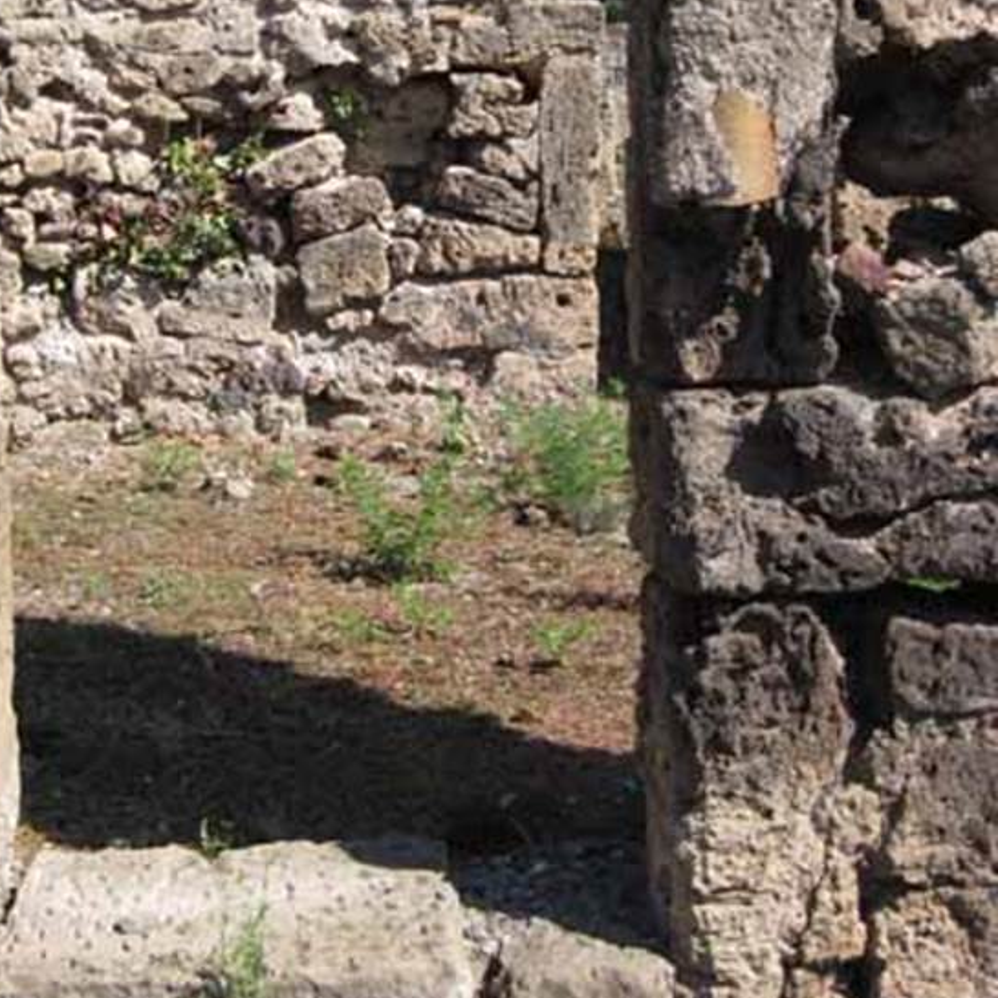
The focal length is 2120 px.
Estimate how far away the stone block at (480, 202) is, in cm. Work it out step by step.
Edge pixels: (435, 184), (538, 212)
Physical span ≈ 38.1 cm
Span in the image = sqrt((538 - 435)^2 + (212 - 184)^2) = 107 px
Distance = focal length * physical span / span in the image = 2120 * 38.1 / 107 = 754.9 cm
